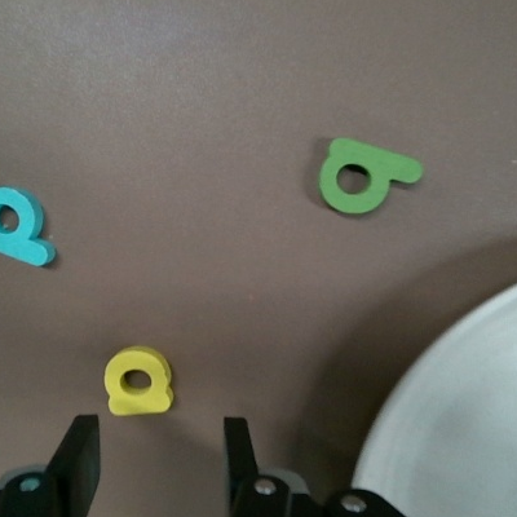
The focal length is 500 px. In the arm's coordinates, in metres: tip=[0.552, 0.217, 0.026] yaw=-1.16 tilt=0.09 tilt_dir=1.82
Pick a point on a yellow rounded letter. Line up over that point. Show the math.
Yellow rounded letter: at (138, 380)
Spot straight below the gripper: (175, 408)
Gap right in the picture ≈ -0.015 m
Gap up in the picture ≈ 0.011 m
Picture right, in the arm's axes = (cos(yaw), sin(yaw)) = (cos(-1.16), sin(-1.16)) = (0.399, -0.917)
Picture up, in the arm's axes = (-sin(yaw), cos(yaw)) = (0.917, 0.399)
Move = gap right × picture right + gap up × picture up = -0.015 × (0.399, -0.917) + 0.011 × (0.917, 0.399) = (0.004, 0.018) m
New position = tip + move = (0.552, 0.217) + (0.004, 0.018) = (0.556, 0.235) m
Length of the move = √(0.004² + 0.018²) = 0.018 m
Lined up already (within 0.02 m)? 0.018 < 0.02, so yes
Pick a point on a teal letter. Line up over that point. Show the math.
Teal letter: at (13, 226)
Spot straight below the gripper: (175, 408)
Gap right in the picture ≈ -0.062 m
Gap up in the picture ≈ 0.072 m
Picture right, in the arm's axes = (cos(yaw), sin(yaw)) = (cos(-1.16), sin(-1.16)) = (0.399, -0.917)
Picture up, in the arm's axes = (-sin(yaw), cos(yaw)) = (0.917, 0.399)
Move = gap right × picture right + gap up × picture up = -0.062 × (0.399, -0.917) + 0.072 × (0.917, 0.399) = (0.041, 0.086) m
New position = tip + move = (0.552, 0.217) + (0.041, 0.086) = (0.593, 0.303) m
Length of the move = √(0.041² + 0.086²) = 0.095 m
Lined up already (within 0.02 m)? 0.095 ≥ 0.02, so no
